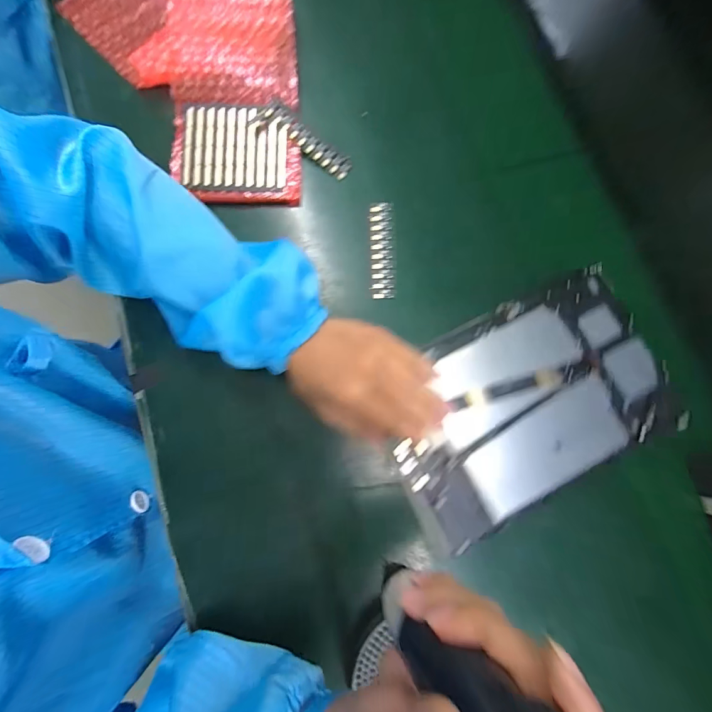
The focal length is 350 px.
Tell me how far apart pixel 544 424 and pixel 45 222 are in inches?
15.17

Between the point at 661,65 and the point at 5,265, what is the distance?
0.885 m

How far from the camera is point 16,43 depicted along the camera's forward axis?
485 mm

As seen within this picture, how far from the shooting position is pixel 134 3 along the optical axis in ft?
1.219

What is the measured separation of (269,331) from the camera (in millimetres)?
249

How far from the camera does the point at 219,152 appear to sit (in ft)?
1.106

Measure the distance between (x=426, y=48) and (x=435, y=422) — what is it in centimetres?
53.1

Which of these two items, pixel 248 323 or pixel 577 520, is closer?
pixel 248 323

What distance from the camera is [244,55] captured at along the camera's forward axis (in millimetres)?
342

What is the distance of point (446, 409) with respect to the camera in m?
0.288

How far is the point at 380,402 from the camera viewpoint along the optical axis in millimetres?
246

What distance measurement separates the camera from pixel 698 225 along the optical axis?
70.4 centimetres

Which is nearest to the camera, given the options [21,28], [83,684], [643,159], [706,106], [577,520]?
[83,684]

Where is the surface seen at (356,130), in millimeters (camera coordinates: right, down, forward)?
(1, -410, 633)

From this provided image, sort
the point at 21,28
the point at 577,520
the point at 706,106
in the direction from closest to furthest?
the point at 577,520 < the point at 21,28 < the point at 706,106

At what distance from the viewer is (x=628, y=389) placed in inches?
11.49

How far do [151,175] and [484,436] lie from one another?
322mm

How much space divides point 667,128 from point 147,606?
3.384ft

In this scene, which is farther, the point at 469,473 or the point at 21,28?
the point at 21,28

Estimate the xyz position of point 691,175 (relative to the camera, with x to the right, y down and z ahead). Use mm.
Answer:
(640, -344, 664)

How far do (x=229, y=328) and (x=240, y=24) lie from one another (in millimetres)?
329

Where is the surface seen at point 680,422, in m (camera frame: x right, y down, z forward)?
(0.269, 0.055, 0.289)

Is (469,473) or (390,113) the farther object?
(390,113)
